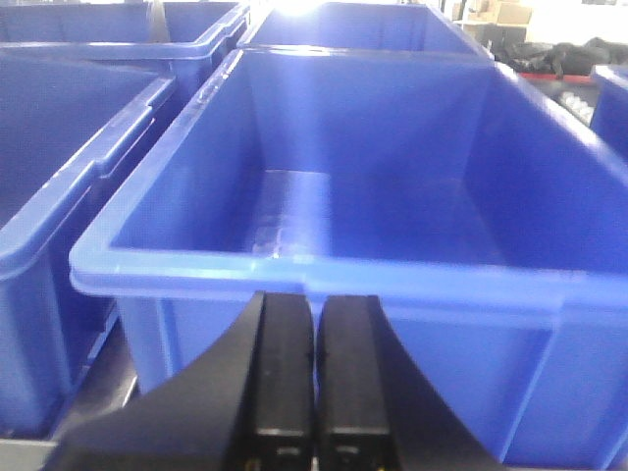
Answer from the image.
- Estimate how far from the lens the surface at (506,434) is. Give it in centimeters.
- Approximately 28.0 centimeters
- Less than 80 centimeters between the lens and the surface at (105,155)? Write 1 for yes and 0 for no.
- 1
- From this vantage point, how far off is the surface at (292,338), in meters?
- Approximately 0.100 meters
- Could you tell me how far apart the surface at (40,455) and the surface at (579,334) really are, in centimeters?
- Approximately 32.2 centimeters
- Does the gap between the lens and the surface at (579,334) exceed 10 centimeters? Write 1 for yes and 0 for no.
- 1
